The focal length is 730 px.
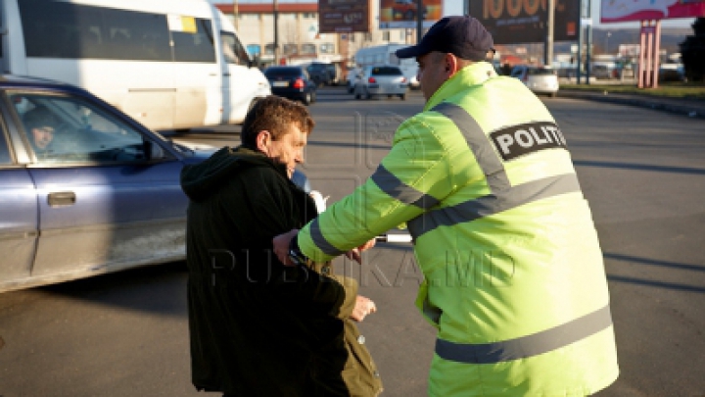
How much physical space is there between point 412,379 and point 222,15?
47.9ft

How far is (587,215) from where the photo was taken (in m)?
2.19

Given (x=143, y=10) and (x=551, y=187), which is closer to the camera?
(x=551, y=187)

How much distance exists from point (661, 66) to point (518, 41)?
12.4 meters

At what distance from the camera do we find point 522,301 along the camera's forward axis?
2029 mm

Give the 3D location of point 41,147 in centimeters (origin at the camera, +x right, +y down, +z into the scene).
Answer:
(-227, -37, 533)

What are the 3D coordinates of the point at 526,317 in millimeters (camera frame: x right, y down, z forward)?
(484, 330, 2035)

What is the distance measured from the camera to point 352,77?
40.2 metres

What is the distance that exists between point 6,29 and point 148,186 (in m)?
8.95

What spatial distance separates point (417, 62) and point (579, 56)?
46.6 m

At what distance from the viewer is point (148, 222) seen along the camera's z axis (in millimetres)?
5711

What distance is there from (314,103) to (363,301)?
27248 millimetres

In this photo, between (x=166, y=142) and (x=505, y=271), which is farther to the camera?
(x=166, y=142)

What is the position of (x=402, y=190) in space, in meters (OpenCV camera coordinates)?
(0.14, -0.02, 2.08)

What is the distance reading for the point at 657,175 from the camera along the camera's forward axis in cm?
1123

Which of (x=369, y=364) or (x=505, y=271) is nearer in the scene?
(x=505, y=271)

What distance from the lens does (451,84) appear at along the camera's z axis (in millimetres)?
2219

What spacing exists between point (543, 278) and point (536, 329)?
0.14 metres

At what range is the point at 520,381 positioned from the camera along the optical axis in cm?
206

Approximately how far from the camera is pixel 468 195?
81.0 inches

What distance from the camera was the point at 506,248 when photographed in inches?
79.7

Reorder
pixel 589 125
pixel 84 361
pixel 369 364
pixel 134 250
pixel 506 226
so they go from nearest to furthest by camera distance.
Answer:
pixel 506 226 < pixel 369 364 < pixel 84 361 < pixel 134 250 < pixel 589 125

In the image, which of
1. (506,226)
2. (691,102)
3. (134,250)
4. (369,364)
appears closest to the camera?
(506,226)
